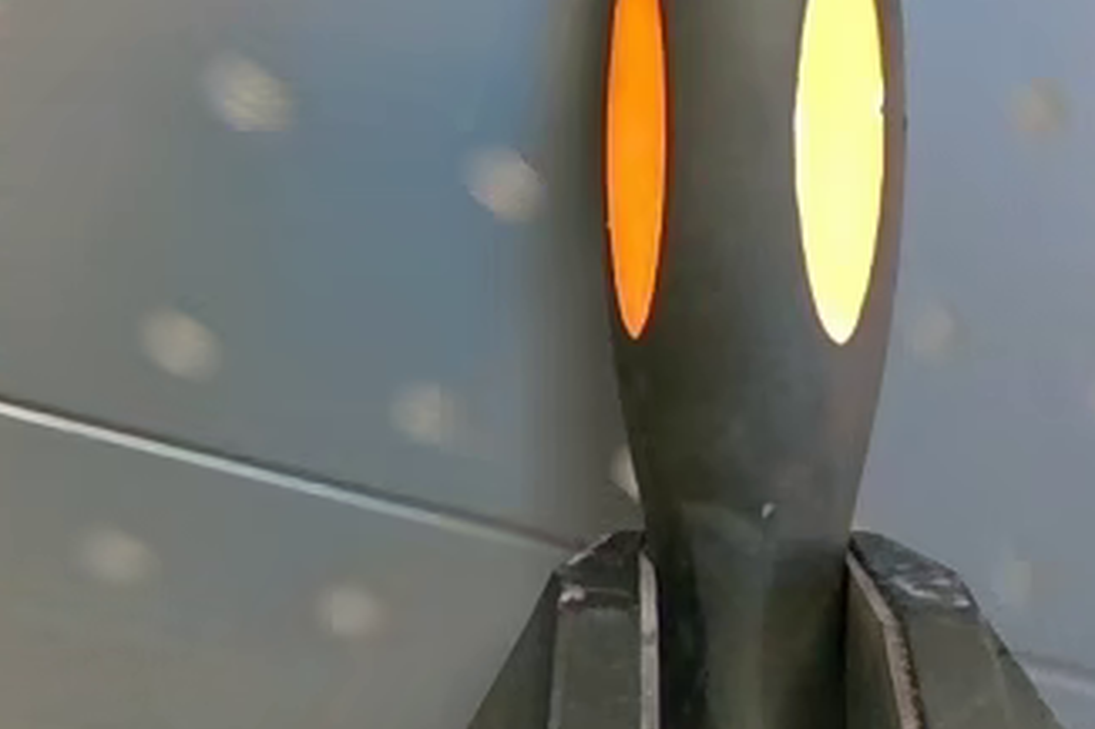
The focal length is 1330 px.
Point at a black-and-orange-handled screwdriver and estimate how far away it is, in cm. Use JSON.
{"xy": [757, 21], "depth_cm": 10.0}
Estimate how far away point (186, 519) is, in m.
0.135
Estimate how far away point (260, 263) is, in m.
0.127
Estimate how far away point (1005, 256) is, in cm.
14.4
